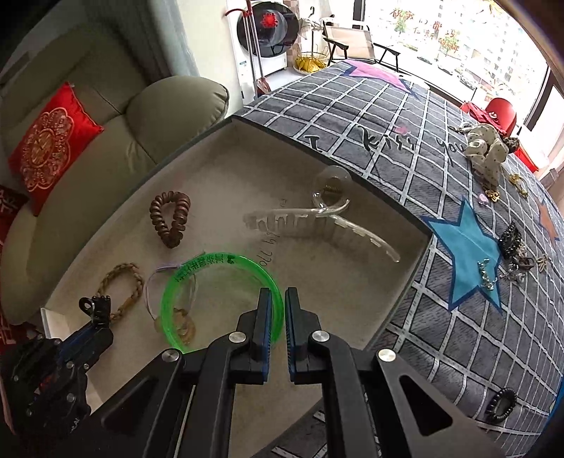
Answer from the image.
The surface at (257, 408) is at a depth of 110 mm.
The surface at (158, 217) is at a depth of 162 mm.
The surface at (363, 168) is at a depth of 193 mm.
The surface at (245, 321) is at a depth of 92 mm.
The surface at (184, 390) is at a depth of 61 mm.
